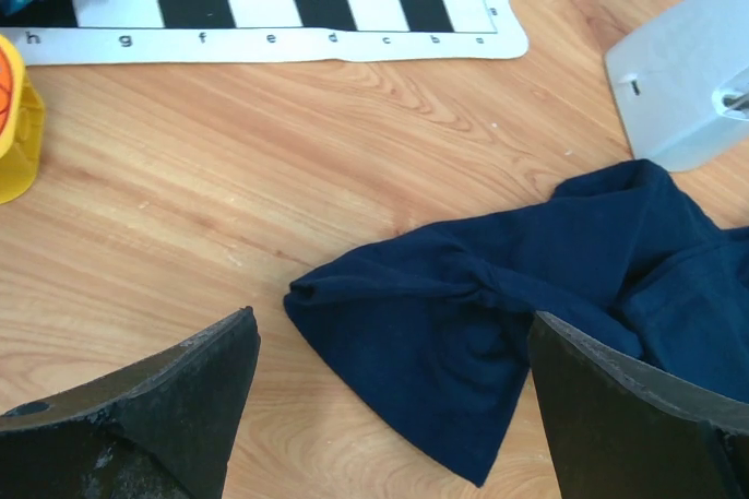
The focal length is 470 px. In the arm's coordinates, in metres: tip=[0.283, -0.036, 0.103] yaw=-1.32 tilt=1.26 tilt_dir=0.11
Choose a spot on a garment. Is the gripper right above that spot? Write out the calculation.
Garment: pixel (699, 297)
Going straight down, the gripper lands at: (321, 358)
Offset right in the image: about 0.221 m
Offset up in the image: about 0.046 m
Image right, in the arm's axes = (cos(yaw), sin(yaw)) = (cos(-1.32), sin(-1.32)) = (0.248, -0.969)
Image up, in the arm's axes = (-sin(yaw), cos(yaw)) = (0.969, 0.248)
Move = offset right * image right + offset up * image up = 0.221 * (0.248, -0.969) + 0.046 * (0.969, 0.248) = (0.099, -0.203) m
Target = tip + move = (0.283, -0.036) + (0.099, -0.203) = (0.382, -0.239) m
Distance to move = sqrt(0.099^2 + (-0.203)^2) = 0.226 m
Lined up (within 0.02 m)? 0.226 >= 0.02, so no
